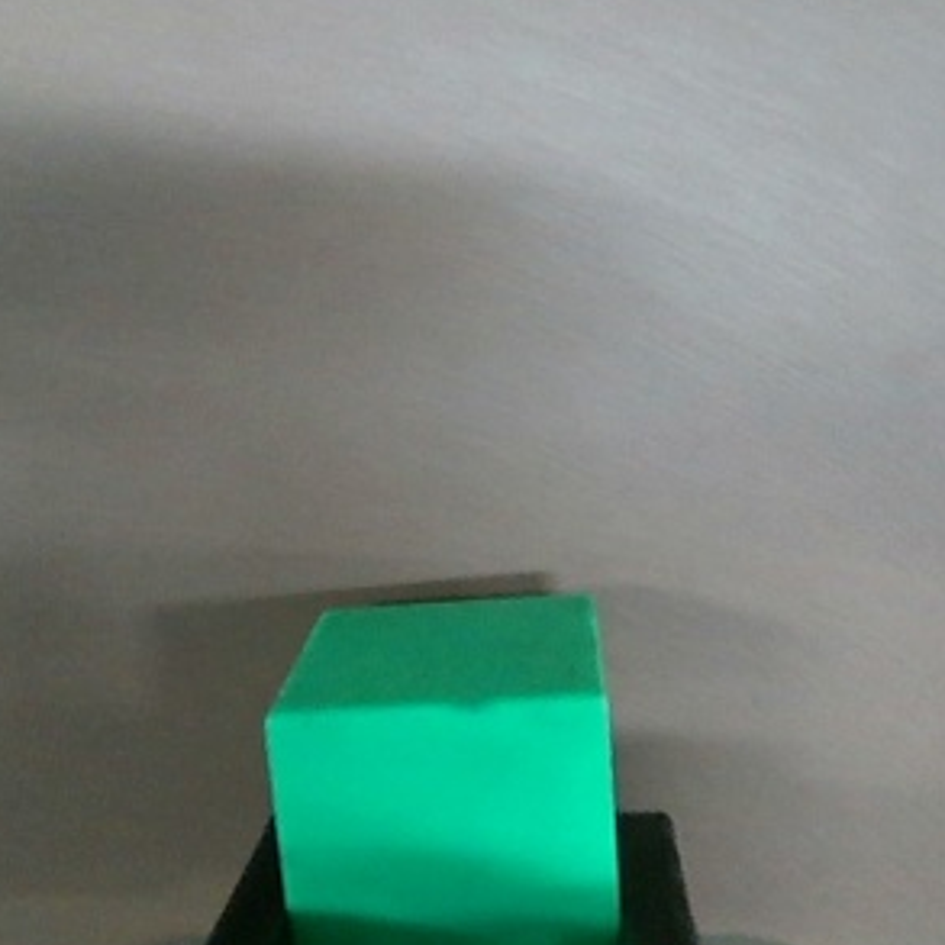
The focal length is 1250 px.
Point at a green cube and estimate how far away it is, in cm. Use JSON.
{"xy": [449, 833], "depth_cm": 12.5}
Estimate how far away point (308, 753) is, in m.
0.125
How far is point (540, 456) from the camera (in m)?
0.159
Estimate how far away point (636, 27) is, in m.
0.152
